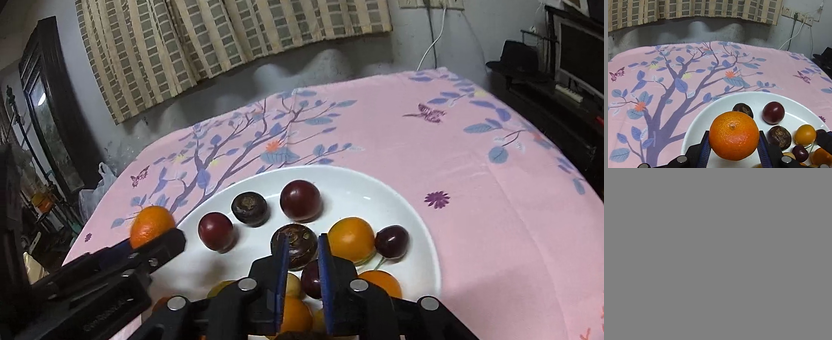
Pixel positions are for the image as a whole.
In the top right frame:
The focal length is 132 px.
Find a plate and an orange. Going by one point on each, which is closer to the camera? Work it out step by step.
Plate: pixel (692, 132), depth: about 17.0 cm
Orange: pixel (733, 135), depth: about 9.4 cm
Depths: 9.4 < 17.0
Closer: orange
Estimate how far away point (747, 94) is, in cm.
24.7
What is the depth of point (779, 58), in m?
0.489
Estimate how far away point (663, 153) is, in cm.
16.5
